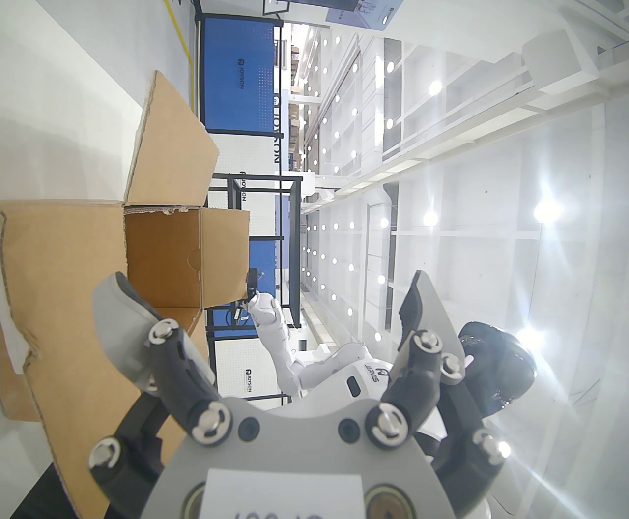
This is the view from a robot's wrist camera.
1. Please tell me the depth of the box at (162,256) as seen from the camera. (in m) Format: JSON
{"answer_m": 0.50}
2. Tell which is farther away: the spot at pixel (475,215) or the spot at pixel (312,216). Format: JSON
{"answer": "spot at pixel (312,216)"}
3. Distance of the spot at pixel (406,239) from the lens in m? Format: JSON
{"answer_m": 5.39}
4. How far is the spot at pixel (406,239) to the spot at pixel (262,366) in m? Format: JSON
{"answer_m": 4.12}
